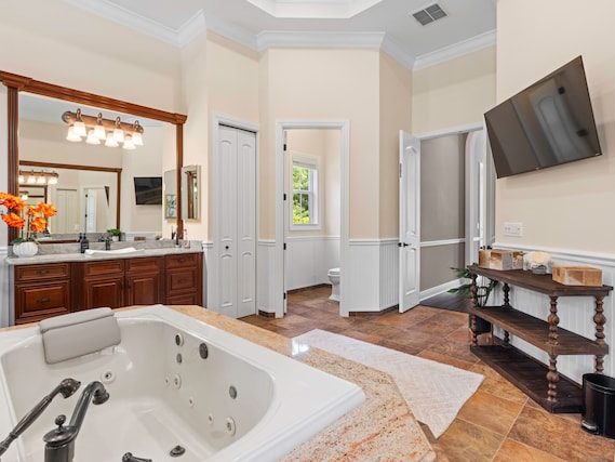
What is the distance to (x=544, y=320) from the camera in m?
2.45

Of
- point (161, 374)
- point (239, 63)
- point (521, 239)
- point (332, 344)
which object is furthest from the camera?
point (239, 63)

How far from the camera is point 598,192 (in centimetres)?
206

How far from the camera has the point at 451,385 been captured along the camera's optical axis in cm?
232

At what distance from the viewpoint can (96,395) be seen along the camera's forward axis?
141cm

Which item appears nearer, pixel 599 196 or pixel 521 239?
pixel 599 196

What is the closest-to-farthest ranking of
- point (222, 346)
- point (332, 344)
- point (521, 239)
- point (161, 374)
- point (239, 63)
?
point (222, 346)
point (161, 374)
point (521, 239)
point (332, 344)
point (239, 63)

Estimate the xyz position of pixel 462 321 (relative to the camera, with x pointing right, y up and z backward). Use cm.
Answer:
(171, -100, -380)

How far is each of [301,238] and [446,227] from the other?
7.62 feet

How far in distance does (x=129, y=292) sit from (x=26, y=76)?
2.05 m

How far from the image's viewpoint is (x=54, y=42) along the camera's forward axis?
3.13 metres

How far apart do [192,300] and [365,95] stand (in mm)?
2991

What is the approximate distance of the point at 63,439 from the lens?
0.91 meters

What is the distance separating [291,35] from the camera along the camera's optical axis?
393cm

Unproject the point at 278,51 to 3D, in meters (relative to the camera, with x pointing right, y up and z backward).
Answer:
(-0.34, 2.08, -4.00)

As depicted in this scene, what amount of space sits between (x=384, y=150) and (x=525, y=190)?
1777mm

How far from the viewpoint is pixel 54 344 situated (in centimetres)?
169

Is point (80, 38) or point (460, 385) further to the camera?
point (80, 38)

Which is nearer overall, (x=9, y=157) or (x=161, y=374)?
(x=161, y=374)

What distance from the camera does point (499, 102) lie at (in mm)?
2909

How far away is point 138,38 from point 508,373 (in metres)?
4.57

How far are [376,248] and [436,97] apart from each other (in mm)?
2070

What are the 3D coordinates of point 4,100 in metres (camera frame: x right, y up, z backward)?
(-2.49, 1.07, -2.85)
